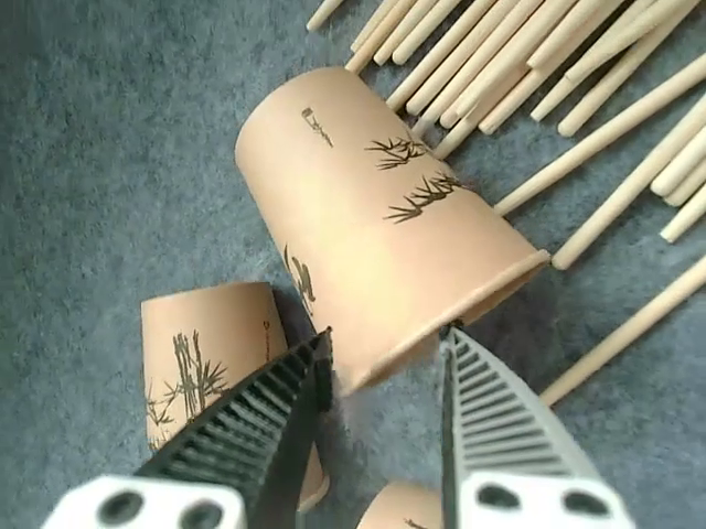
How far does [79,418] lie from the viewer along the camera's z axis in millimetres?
308

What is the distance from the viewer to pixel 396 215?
5.25 inches

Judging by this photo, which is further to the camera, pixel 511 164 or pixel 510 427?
pixel 511 164

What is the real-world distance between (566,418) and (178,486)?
0.14 metres

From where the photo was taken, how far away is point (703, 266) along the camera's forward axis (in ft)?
0.48

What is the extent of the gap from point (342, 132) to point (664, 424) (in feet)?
0.46

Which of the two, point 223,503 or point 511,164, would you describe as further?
point 511,164

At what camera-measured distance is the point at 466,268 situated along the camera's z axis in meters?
0.13

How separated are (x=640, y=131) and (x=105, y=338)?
278mm

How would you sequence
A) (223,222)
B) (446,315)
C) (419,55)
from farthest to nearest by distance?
(223,222) > (419,55) > (446,315)

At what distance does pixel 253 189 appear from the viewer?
0.16 meters

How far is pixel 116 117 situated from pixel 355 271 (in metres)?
0.19

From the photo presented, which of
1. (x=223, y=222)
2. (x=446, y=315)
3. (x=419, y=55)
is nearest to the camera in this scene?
(x=446, y=315)

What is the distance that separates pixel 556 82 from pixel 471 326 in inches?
3.50

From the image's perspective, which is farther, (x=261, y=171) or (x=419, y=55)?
(x=419, y=55)

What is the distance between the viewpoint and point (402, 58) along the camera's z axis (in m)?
0.18

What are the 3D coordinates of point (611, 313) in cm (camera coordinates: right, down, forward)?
(8.5, 1.6, 16.4)

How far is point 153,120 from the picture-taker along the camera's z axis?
0.24 meters

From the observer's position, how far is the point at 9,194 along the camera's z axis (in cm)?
30.8

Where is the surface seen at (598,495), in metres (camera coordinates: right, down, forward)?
(0.036, 0.034, 0.073)

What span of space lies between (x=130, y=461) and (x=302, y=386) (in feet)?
0.76

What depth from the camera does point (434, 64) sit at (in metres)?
0.17

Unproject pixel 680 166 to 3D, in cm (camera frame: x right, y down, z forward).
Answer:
(9.4, -2.8, 14.3)
